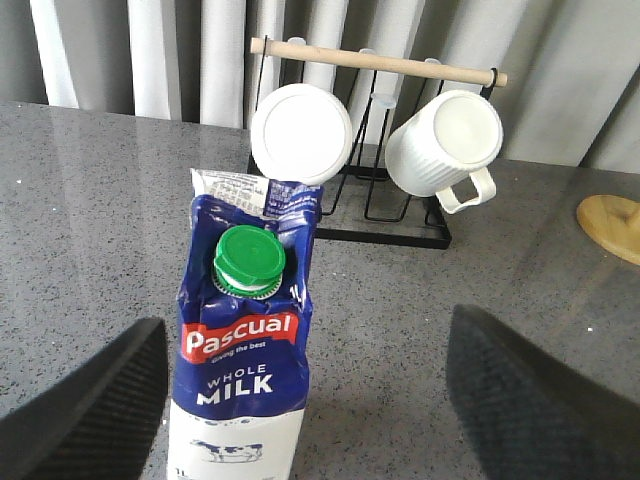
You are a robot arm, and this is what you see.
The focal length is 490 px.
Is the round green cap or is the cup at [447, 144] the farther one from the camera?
the cup
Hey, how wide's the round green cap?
1.2 inches
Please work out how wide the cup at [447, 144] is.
4.4 inches
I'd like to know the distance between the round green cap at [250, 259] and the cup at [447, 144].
10.8 inches
